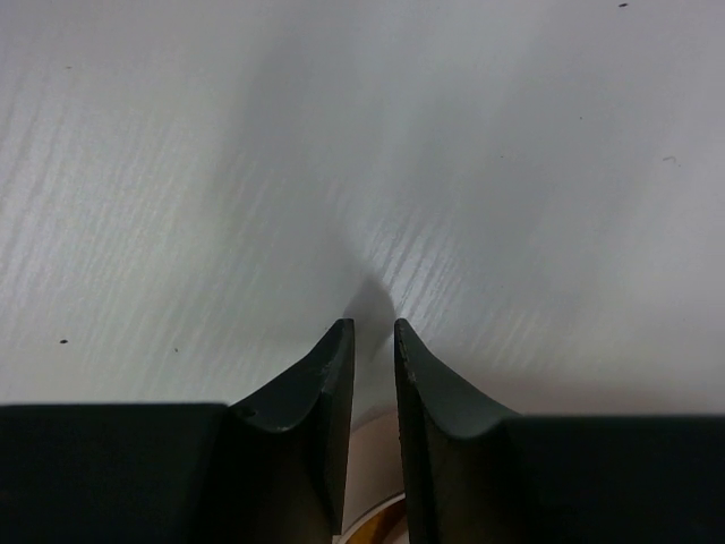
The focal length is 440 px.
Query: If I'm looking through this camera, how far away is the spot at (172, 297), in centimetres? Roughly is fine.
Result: 14 cm from the camera.
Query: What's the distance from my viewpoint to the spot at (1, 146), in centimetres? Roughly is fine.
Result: Maybe 12 cm.
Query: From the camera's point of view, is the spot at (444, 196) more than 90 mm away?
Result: Yes
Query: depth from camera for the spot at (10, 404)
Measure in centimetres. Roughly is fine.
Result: Looks like 14 cm.
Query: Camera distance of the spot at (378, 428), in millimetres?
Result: 166 mm or so.
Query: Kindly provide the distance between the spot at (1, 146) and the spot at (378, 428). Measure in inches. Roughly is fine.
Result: My estimate is 6 in.
